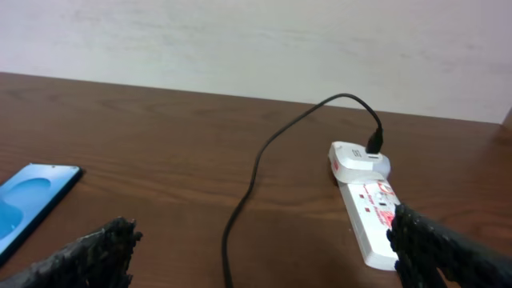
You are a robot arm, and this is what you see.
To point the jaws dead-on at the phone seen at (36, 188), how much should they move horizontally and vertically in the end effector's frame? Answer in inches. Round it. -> 10 in left, 4 in down
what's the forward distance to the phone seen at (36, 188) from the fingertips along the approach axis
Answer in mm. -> 181 mm
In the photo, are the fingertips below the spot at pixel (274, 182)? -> yes
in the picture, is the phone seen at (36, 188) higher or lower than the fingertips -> higher
